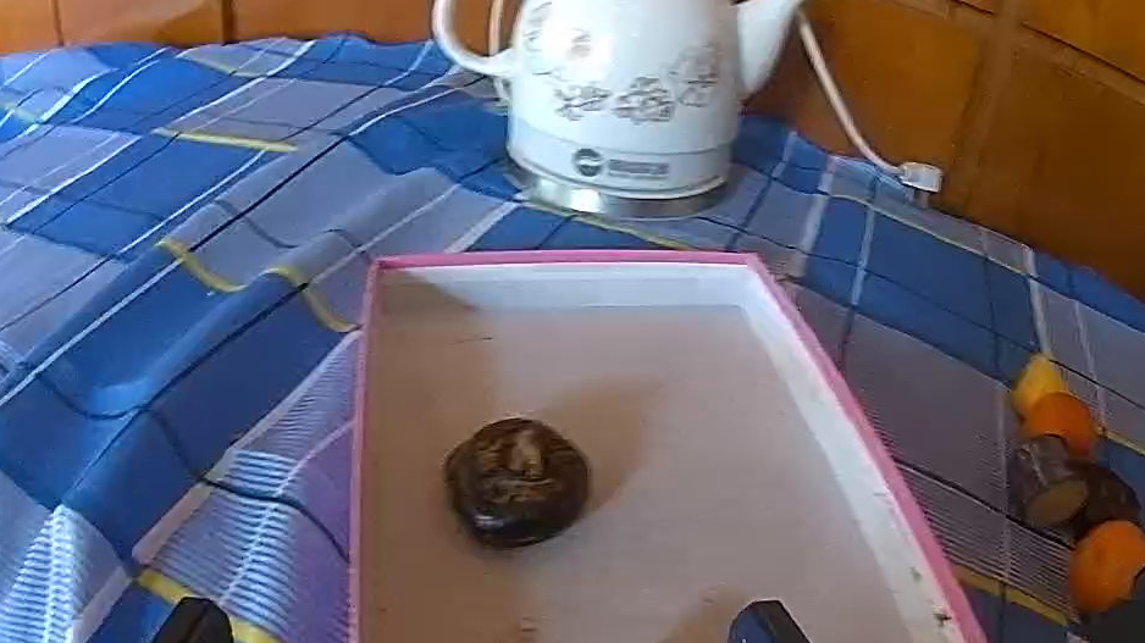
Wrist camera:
### Ranked by vertical place in the image, with rank 1 nearest the top edge, which of the white ceramic kettle at (626, 50) or the dark brown round fruit at (518, 482) has the higher-numbered rank?
the dark brown round fruit

### To drag the pink-rimmed white tray at (875, 454) toward the middle of the image, which side of it do you hold, left or right?
left

